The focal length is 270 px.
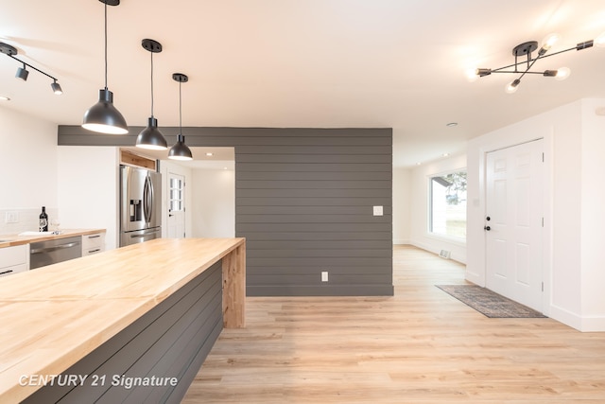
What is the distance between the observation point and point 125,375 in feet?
4.06

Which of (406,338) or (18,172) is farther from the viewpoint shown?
(18,172)

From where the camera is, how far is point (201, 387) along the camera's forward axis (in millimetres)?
1969

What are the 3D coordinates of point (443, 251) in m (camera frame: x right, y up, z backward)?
(3.45, -1.20, -6.59)

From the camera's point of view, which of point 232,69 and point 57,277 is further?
point 232,69

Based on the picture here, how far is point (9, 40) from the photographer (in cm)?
184

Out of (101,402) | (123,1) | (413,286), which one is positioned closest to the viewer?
(101,402)

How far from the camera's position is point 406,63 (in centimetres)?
213

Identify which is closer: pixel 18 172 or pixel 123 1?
pixel 123 1

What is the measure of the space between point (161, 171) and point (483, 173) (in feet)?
20.6

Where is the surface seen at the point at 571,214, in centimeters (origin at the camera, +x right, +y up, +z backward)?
(291, -13, -292)

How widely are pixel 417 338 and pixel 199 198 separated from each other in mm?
6839

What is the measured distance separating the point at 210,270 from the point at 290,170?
1939 mm

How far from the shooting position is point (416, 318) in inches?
124

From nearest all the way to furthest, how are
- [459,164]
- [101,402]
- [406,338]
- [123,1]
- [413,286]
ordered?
1. [101,402]
2. [123,1]
3. [406,338]
4. [413,286]
5. [459,164]

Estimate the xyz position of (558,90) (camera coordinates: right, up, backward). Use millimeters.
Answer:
(2462, 1074, -2596)

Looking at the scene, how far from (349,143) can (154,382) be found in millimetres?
3421

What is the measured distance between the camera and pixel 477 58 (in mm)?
2043

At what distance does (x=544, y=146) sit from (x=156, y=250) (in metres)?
4.31

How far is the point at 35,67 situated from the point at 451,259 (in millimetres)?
7423

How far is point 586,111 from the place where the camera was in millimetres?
2799

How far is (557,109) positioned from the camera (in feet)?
10.0

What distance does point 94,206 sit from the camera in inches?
147
